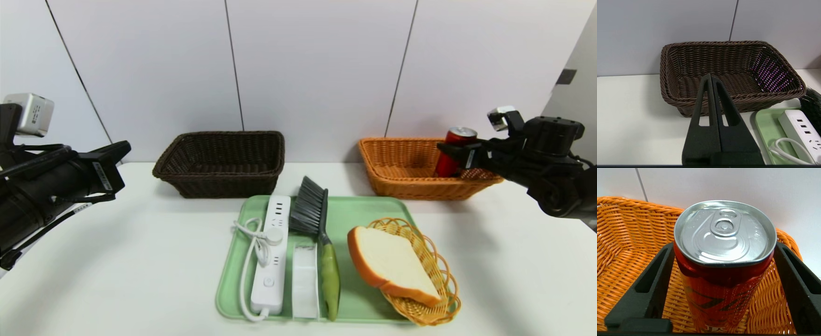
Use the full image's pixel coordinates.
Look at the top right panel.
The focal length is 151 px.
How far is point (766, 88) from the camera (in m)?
0.405
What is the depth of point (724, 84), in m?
0.429
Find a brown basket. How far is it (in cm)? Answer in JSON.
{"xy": [730, 63], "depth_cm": 44.3}
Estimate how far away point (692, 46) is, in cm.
39.5
